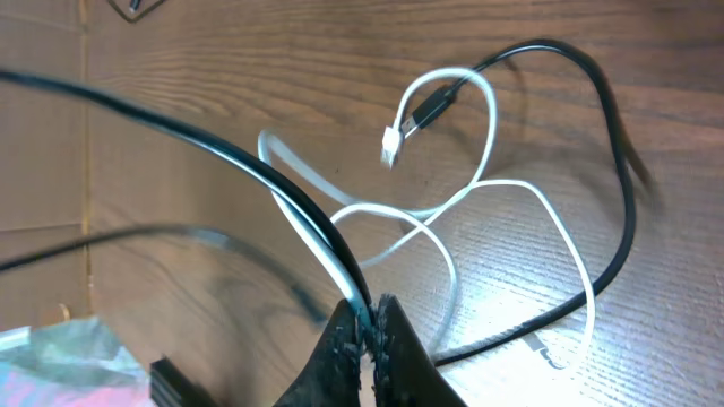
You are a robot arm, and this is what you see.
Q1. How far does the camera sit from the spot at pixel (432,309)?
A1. Looks like 26.8 centimeters.

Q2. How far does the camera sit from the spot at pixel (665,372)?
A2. Looks like 18.6 centimeters.

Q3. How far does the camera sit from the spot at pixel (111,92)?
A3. Looks like 63.7 centimeters.

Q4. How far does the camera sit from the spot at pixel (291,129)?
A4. Looks like 35.0 centimeters.

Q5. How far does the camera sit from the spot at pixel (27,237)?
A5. Looks like 70.0 centimeters.

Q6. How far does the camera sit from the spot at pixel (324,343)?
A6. Looks like 7.0 centimeters.

